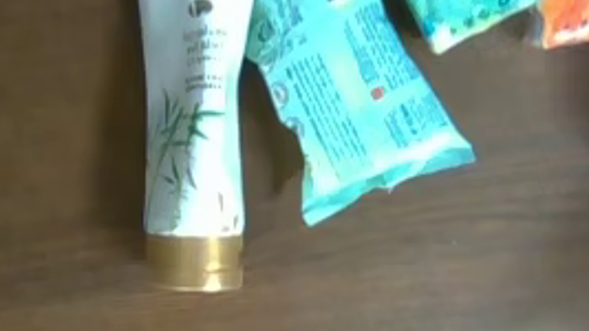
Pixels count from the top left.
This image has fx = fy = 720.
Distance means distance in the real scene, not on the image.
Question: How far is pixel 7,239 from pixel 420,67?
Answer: 0.233 m

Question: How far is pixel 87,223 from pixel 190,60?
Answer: 0.106 m

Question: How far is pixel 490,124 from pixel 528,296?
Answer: 0.096 m

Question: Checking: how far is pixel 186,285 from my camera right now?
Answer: 0.330 m

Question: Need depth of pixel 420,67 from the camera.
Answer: 0.389 m

